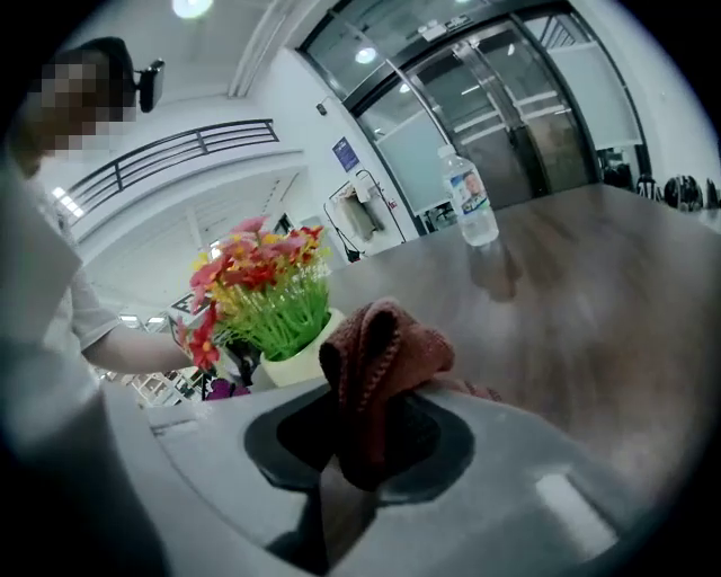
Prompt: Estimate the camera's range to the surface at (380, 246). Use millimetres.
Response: 2657 mm

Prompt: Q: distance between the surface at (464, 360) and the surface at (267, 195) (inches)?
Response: 170.8 in

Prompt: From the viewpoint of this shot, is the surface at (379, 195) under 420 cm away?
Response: yes

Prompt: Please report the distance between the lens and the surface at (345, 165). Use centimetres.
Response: 218.9 cm

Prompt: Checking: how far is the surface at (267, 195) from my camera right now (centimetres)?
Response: 319.9 cm

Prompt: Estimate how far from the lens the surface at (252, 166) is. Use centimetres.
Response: 187.4 cm

